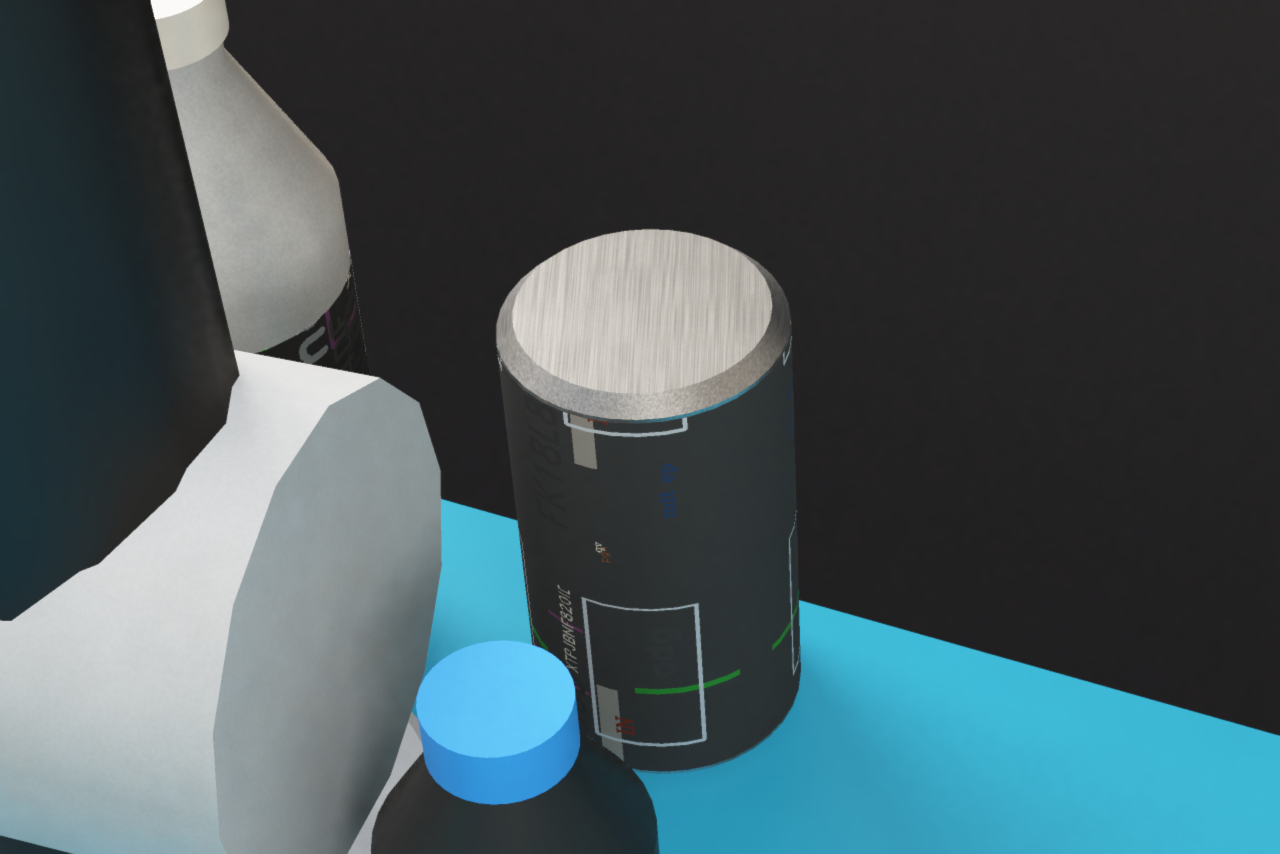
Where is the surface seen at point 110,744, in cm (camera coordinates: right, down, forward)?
(-9.8, 5.9, 51.1)

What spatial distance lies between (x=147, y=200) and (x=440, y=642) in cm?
25.6

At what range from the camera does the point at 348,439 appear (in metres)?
0.537

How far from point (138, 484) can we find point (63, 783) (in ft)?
0.200

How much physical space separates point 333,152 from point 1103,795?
62.0 centimetres

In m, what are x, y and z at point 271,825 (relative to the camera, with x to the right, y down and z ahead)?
(-0.071, 0.077, 0.535)

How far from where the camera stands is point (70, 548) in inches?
19.85

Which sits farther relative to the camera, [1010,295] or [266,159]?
[1010,295]

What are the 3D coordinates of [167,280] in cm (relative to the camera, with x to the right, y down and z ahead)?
(-8.4, -2.6, 49.0)

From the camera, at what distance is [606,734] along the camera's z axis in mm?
665

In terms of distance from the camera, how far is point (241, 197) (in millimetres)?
604

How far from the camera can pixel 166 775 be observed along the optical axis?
20.08 inches

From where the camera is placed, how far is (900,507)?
1182 millimetres

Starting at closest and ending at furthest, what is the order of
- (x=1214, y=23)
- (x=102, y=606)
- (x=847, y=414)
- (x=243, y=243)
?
(x=102, y=606) < (x=243, y=243) < (x=1214, y=23) < (x=847, y=414)

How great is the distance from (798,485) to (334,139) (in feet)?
0.818

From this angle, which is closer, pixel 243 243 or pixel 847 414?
pixel 243 243

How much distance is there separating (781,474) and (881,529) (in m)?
0.571

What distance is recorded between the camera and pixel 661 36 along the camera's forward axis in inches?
42.29

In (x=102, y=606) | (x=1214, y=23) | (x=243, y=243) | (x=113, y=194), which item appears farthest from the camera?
(x=1214, y=23)

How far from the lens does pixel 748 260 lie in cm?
62.7

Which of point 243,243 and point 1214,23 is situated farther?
point 1214,23

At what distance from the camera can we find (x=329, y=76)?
45.90 inches

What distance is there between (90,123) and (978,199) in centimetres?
64.2
